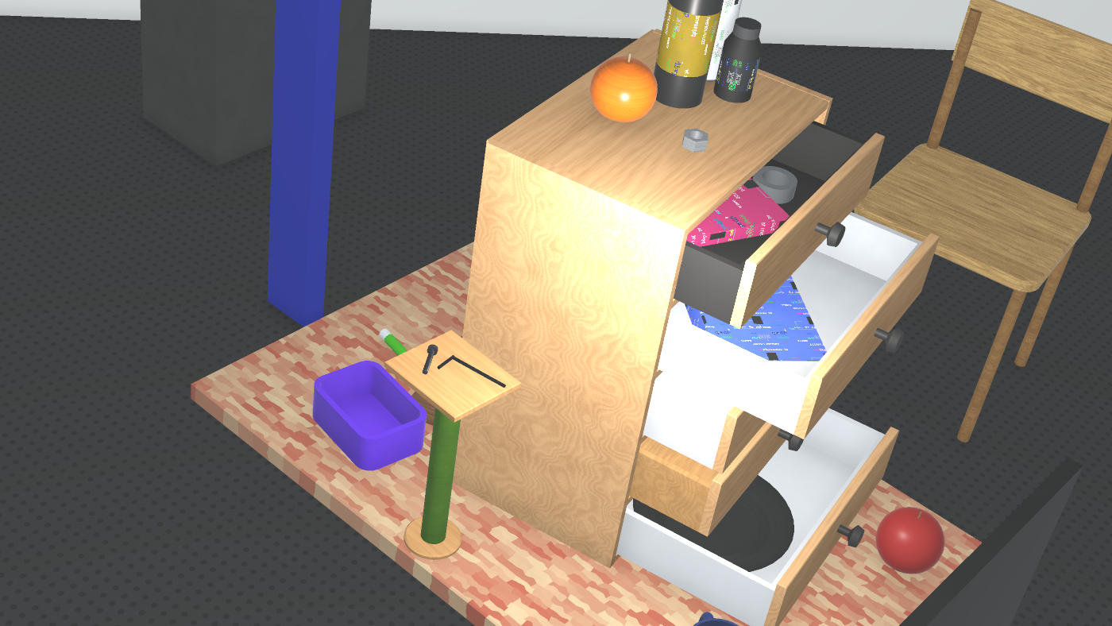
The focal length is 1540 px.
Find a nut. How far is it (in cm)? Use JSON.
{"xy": [695, 140], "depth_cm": 165.3}
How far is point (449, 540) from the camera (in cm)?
180.9
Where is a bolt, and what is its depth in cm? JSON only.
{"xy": [431, 353], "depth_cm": 167.2}
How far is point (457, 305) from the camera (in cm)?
219.0
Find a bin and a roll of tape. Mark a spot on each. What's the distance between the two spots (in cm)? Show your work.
Bin: at (368, 415), depth ≈ 197.4 cm
Roll of tape: at (777, 183), depth ≈ 180.4 cm
Gap in the image plane ≈ 57.3 cm
Depth gap = 197.4 − 180.4 = 17.0 cm
Total distance = √(gap in the image plane² + depth gap²) = √(57.3² + 17.0²) = 59.8 cm
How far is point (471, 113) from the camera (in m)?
4.46
